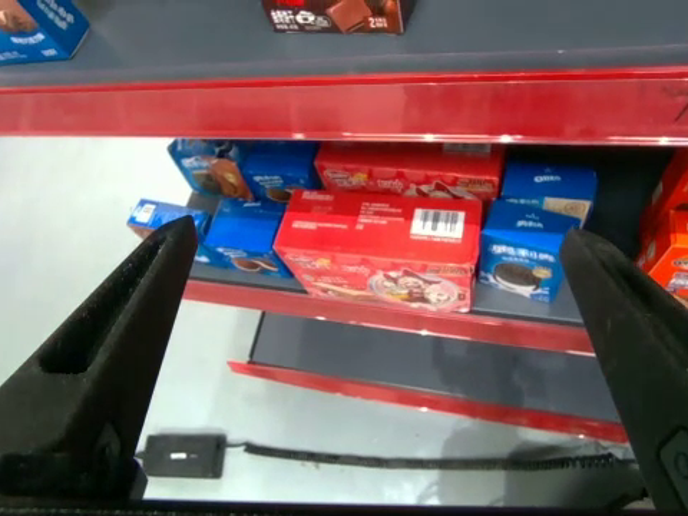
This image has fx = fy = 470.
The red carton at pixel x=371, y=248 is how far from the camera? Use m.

0.541

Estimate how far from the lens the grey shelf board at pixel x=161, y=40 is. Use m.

0.337

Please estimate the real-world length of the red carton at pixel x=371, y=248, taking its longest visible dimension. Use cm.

23.8

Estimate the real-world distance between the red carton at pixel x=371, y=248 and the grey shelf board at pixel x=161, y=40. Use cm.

30.0

